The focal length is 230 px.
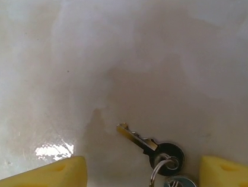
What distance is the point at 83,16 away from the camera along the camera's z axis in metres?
0.09

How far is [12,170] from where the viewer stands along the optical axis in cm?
11.0

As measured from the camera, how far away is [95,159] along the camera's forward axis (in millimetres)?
100

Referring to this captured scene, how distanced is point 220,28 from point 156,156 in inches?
2.13

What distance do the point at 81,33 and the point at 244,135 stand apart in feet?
0.24

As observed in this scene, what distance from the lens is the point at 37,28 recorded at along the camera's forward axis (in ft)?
0.30

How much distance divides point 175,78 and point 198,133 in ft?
0.07

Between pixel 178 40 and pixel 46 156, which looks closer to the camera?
pixel 178 40

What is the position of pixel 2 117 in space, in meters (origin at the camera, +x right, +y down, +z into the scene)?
(-0.052, 0.010, 0.104)

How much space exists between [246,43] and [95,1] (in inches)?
2.22

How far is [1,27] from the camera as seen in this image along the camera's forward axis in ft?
0.31

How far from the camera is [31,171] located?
0.08m

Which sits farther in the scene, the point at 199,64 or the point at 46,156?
the point at 46,156

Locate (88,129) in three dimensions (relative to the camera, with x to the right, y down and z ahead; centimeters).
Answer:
(-1.4, 1.4, 9.7)

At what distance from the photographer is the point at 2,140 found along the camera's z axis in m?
0.11

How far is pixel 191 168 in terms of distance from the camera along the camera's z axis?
3.63 inches
